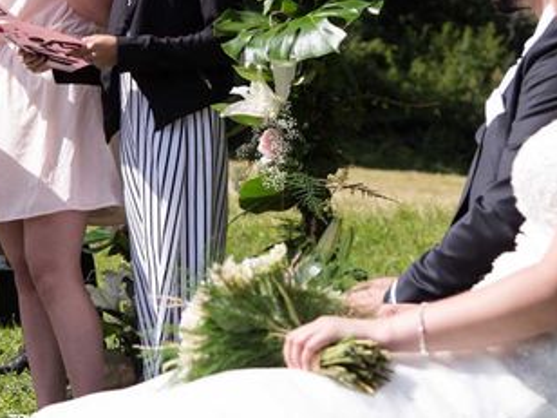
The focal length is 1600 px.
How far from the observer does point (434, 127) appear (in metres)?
37.9

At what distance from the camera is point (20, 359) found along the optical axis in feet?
22.3

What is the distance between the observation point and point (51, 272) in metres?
4.93

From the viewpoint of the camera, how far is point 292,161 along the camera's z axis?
4.53 metres

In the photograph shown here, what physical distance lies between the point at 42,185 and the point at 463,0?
40508mm

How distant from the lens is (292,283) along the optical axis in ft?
9.55

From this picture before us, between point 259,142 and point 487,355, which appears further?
point 259,142

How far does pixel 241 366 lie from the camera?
111 inches

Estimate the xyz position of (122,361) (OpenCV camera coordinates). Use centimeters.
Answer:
(-55, 53, 560)

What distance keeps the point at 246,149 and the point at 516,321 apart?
214 cm

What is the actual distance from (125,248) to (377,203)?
28.7 ft

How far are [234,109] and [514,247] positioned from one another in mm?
1467

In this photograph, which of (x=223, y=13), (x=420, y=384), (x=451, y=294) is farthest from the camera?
(x=223, y=13)

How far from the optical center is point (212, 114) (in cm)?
462

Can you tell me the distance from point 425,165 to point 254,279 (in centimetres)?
3343

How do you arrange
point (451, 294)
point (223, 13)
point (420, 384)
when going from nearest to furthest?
point (420, 384) → point (451, 294) → point (223, 13)

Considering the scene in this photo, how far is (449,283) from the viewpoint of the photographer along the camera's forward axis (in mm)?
3212

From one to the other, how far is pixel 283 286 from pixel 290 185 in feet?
5.40

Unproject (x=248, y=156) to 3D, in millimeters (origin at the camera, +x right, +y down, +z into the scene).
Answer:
(-87, -153, 4673)

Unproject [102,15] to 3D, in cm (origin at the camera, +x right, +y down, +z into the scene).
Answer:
(-55, -61, 498)

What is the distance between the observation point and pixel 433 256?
127 inches

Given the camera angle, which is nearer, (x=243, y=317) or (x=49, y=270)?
(x=243, y=317)

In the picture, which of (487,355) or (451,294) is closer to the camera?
(487,355)
